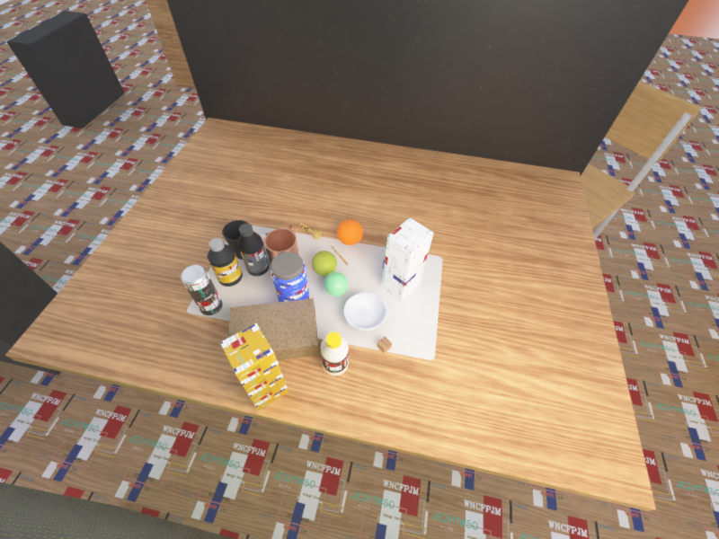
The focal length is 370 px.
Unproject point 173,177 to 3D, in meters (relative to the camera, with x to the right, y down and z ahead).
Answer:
(-0.584, -0.290, 1.173)

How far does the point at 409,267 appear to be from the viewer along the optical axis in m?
0.80

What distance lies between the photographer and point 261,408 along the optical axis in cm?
74.6

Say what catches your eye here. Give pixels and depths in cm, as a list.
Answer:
- jar (289,277): 78.5 cm
- bottle (252,251): 87.2 cm
- ball (335,284): 87.2 cm
- mug (280,242): 98.1 cm

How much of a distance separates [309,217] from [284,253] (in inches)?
11.22

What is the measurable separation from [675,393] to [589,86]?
1.36 m

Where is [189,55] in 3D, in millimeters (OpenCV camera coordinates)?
(-552, -695, 1208)

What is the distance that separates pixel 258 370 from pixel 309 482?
0.93 metres

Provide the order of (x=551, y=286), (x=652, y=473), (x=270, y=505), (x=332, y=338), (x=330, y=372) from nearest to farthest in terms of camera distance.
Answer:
(x=332, y=338), (x=330, y=372), (x=551, y=286), (x=270, y=505), (x=652, y=473)

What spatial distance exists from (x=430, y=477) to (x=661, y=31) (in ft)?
4.90

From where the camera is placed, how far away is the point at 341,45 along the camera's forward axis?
1.09 metres

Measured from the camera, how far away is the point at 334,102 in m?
1.23

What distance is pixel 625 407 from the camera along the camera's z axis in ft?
2.52

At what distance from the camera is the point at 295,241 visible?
3.130 feet

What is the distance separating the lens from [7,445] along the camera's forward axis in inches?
55.01

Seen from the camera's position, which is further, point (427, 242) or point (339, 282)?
point (339, 282)

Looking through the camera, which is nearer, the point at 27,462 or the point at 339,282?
the point at 339,282

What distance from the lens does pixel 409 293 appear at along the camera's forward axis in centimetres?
91.8
